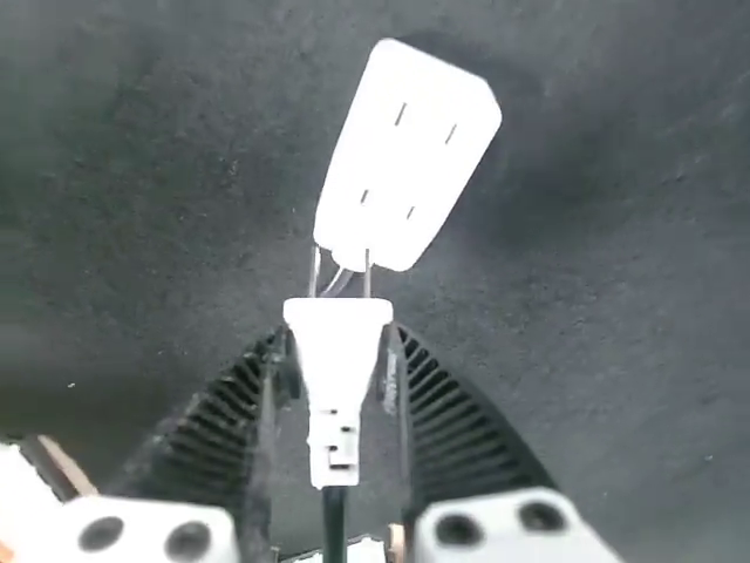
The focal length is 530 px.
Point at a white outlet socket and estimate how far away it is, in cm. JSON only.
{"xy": [423, 120], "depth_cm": 11.8}
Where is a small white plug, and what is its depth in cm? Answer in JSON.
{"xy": [336, 331], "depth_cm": 13.0}
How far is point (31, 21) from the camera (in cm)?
12.4
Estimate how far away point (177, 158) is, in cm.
14.4
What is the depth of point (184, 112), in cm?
13.6
